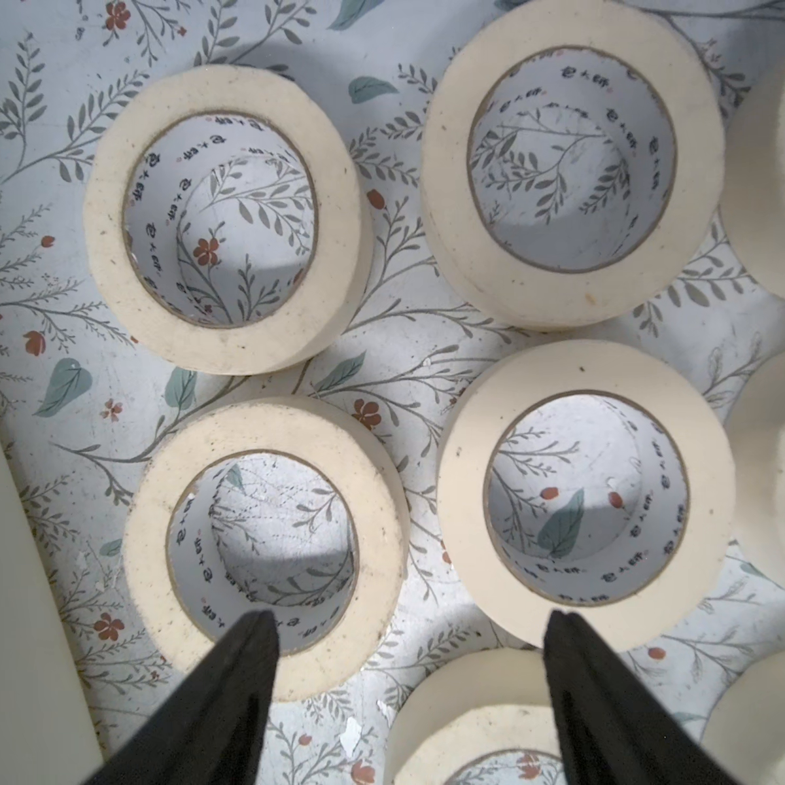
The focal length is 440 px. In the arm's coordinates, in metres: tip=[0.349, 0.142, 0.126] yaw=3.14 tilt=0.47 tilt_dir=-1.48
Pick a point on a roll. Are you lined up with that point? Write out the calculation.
Roll: pixel (572, 145)
Going straight down, the gripper lands at: (429, 498)
Offset right in the image ~ 0.067 m
Offset up in the image ~ 0.157 m
Image right, in the arm's axes = (cos(yaw), sin(yaw)) = (cos(3.14), sin(3.14)) = (-1.000, 0.002)
Image up, in the arm's axes = (-sin(yaw), cos(yaw)) = (-0.002, -1.000)
Move = offset right * image right + offset up * image up = 0.067 * (-1.000, 0.002) + 0.157 * (-0.002, -1.000) = (-0.067, -0.157) m
New position = tip + move = (0.349, 0.142) + (-0.067, -0.157) = (0.282, -0.015) m
Length of the move = sqrt((-0.067)**2 + (-0.157)**2) = 0.171 m
Lined up (within 0.02 m)? 0.171 >= 0.02, so no
